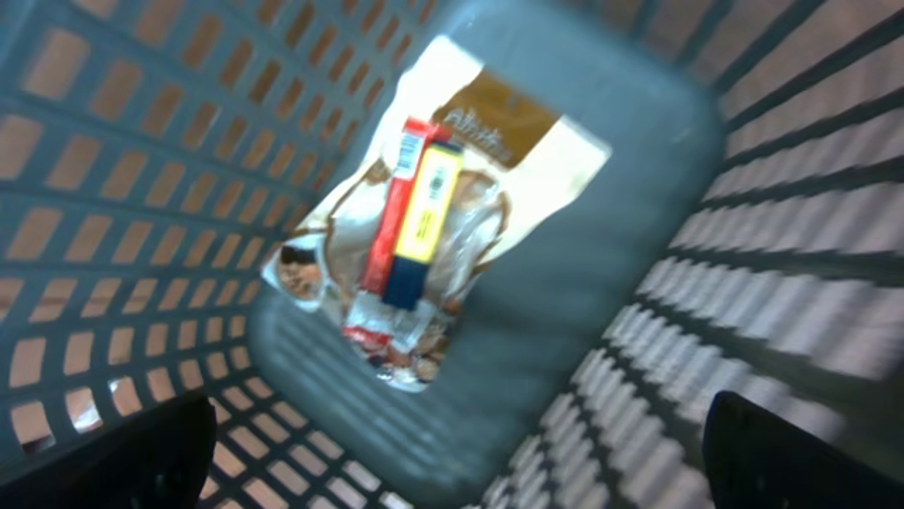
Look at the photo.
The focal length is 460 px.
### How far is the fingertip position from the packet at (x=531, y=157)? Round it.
Estimated at 25 cm.

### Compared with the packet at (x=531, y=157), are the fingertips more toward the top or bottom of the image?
The fingertips are nearer the bottom of the image than the packet at (x=531, y=157).

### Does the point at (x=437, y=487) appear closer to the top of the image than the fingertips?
No.

